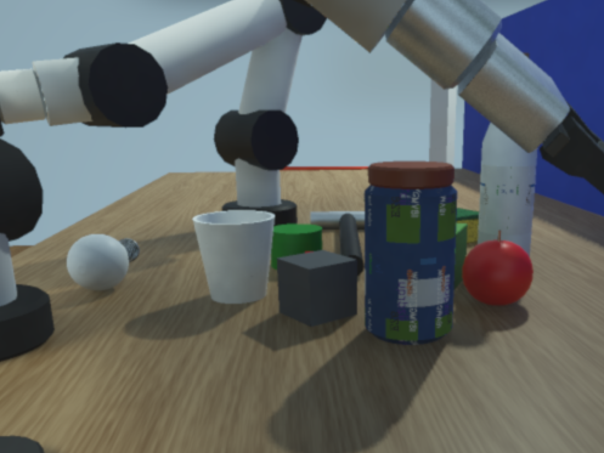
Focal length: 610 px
distance the hammer seen at (x=346, y=231) and the bulb seen at (x=101, y=261)
=> 0.301m
Say how much deeper pixel (x=501, y=252) sits than pixel (x=569, y=152).
=> 0.243m
Is the cup seen at (x=236, y=253) less than 0.26m out from the lens? Yes or no?
=> no
how far behind the bulb seen at (x=101, y=261), depth-wise, is the hammer seen at (x=346, y=231)?
=> 0.169m
Which has more distance from the camera: pixel (x=122, y=89) or pixel (x=266, y=262)?
=> pixel (x=122, y=89)
What is the distance between the camera and the cylinder seen at (x=294, y=241)?
=> 0.680m
